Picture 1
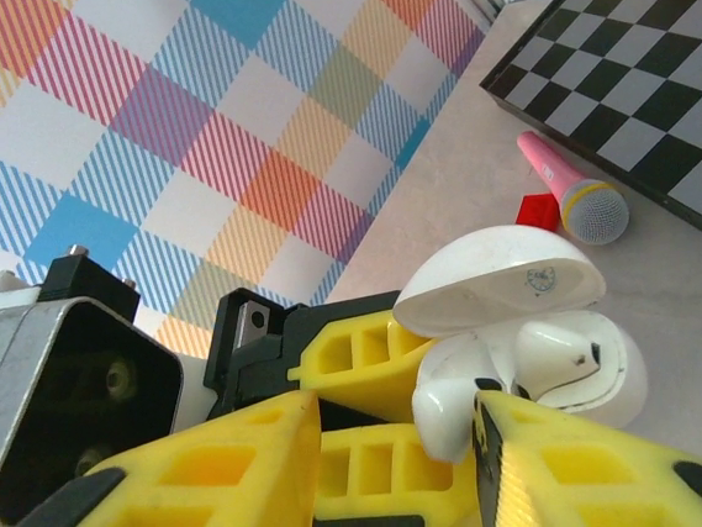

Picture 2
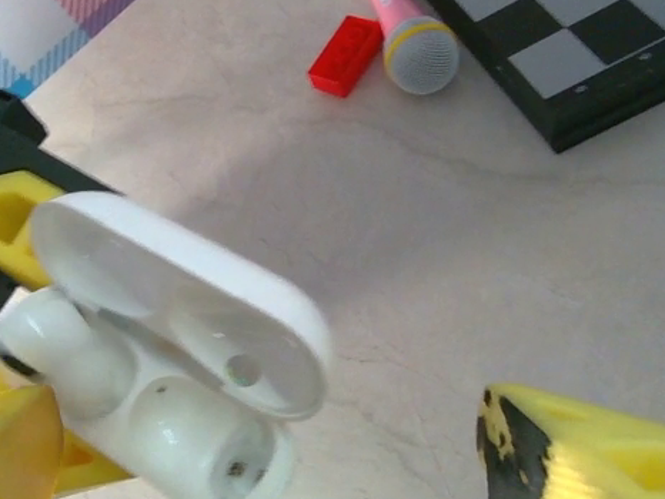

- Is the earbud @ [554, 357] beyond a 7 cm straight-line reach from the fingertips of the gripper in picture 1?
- no
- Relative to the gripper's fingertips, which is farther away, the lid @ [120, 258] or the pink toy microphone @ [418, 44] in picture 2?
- the pink toy microphone
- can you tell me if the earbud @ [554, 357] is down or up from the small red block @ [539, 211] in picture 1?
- down
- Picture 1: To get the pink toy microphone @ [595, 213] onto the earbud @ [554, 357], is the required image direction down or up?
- down
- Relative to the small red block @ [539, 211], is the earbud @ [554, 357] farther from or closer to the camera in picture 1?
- closer
